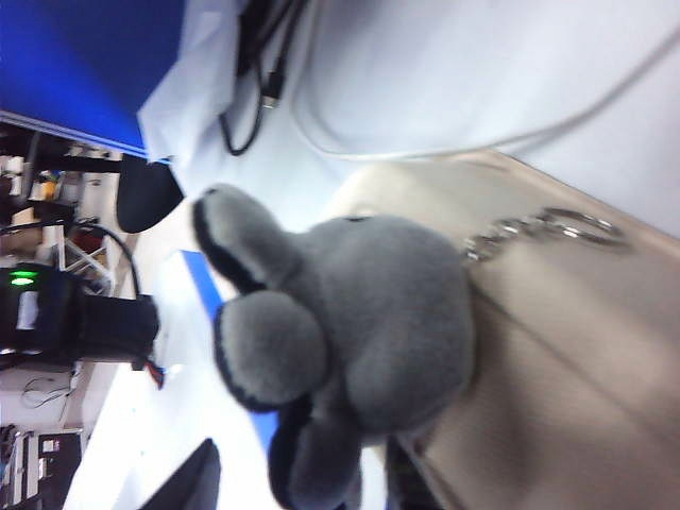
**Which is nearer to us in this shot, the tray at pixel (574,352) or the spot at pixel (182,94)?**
Should be the tray at pixel (574,352).

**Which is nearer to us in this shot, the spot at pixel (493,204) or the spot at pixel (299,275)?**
Should be the spot at pixel (299,275).

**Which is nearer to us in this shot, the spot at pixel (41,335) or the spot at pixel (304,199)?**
Should be the spot at pixel (304,199).

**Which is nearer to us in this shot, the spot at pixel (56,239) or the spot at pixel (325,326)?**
Should be the spot at pixel (325,326).

